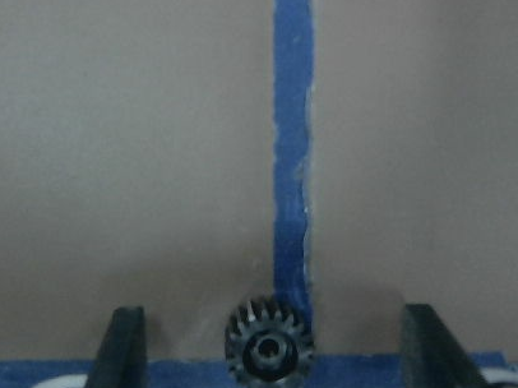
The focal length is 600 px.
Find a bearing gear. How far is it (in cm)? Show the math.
Position in the image: (268, 340)
Opposite edges: (226, 349), (312, 342)
Size in the image = √((312 − 226)² + (349 − 342)²) = 86 px
True size ≈ 2.2 cm
Distance = focal length × true size ÷ size in the image = 600 × 2.2 ÷ 86 = 15.3 cm
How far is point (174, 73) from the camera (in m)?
0.150
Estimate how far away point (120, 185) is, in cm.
15.5
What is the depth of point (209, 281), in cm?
15.9
